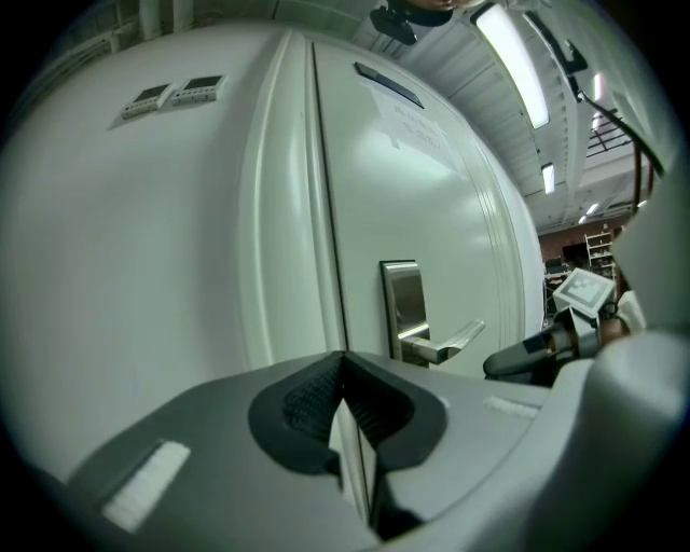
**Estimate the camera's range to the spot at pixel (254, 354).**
0.125 metres

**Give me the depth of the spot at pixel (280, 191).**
0.157 metres

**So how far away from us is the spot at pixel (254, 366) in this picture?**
0.125 metres

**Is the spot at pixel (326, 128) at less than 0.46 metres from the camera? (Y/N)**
Y

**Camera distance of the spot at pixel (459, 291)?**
0.296 metres

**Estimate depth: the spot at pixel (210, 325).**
0.124 metres

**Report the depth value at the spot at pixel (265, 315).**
0.134 metres

